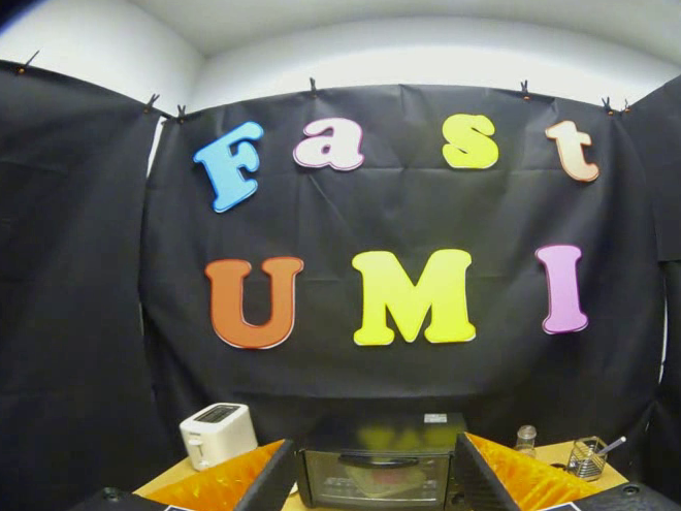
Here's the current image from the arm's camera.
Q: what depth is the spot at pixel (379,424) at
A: About 550 mm.
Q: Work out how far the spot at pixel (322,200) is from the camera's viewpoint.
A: About 940 mm.
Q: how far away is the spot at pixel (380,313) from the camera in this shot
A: About 840 mm.
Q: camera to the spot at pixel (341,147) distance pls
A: About 959 mm.
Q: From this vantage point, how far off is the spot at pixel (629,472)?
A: About 525 mm.
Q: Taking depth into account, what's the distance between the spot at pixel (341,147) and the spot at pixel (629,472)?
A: About 1565 mm.
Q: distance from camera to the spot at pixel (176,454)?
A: About 792 mm.
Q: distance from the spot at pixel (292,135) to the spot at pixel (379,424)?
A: About 955 mm.
